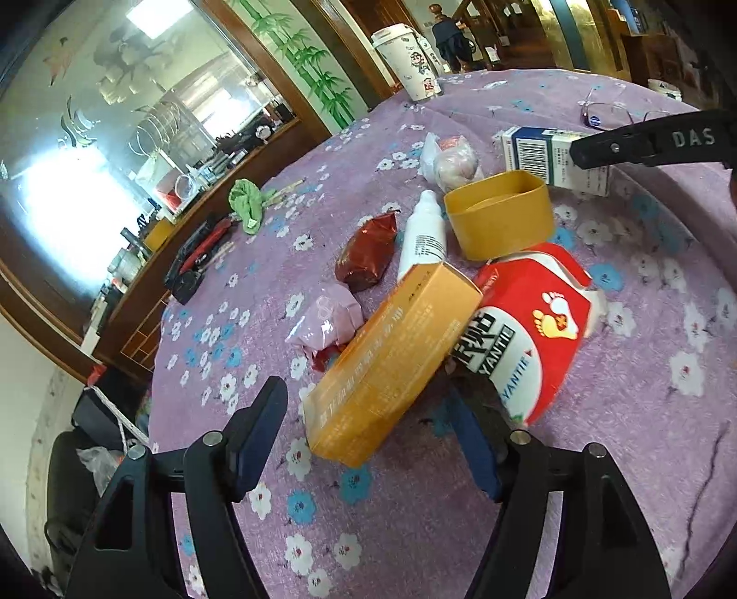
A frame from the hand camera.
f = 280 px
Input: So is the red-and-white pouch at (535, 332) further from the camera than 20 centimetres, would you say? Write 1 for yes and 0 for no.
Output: 0
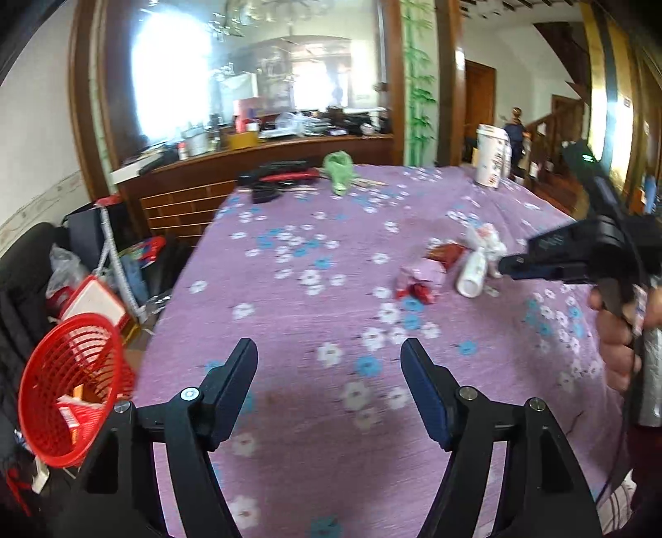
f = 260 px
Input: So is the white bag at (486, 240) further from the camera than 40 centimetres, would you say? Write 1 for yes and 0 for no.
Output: 0
